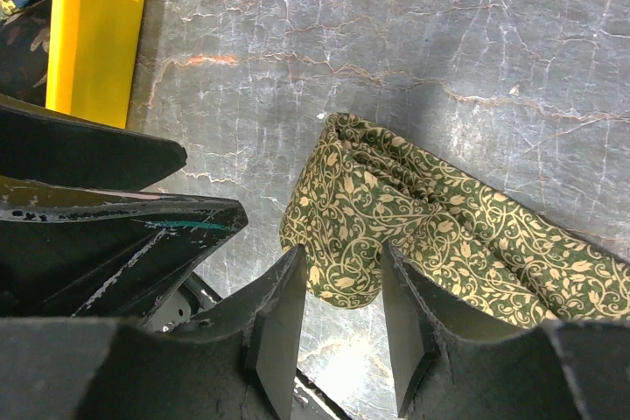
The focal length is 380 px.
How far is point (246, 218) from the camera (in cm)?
16.0
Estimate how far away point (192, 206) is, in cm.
13.7
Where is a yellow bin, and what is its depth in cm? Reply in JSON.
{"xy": [94, 25], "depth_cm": 26.9}
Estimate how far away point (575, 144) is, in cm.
16.0
